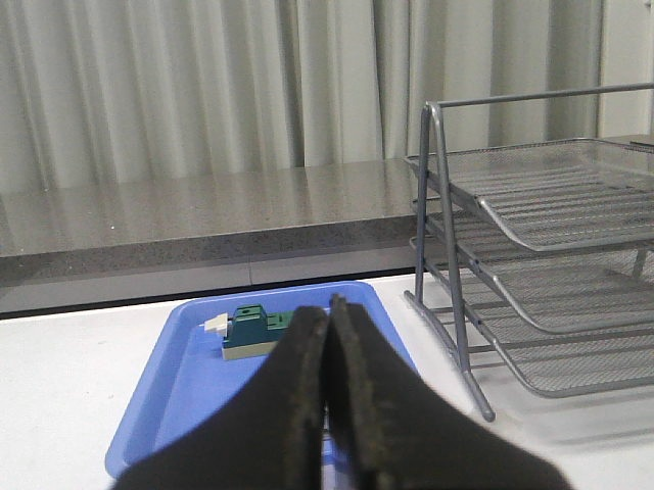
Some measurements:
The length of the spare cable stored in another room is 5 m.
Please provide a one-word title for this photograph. Workspace
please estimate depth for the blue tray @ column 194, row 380 52 cm
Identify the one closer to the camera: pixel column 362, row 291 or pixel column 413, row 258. pixel column 362, row 291
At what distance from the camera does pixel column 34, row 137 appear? 118 cm
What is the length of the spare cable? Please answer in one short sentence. The spare cable is 5 m long.
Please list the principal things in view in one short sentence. The view contains a blue tray, a dark green object, a wire mesh rack, pale curtains and a dark gripper on a white surface.
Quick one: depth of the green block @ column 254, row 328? 55 cm
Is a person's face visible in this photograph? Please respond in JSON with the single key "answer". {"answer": "no"}
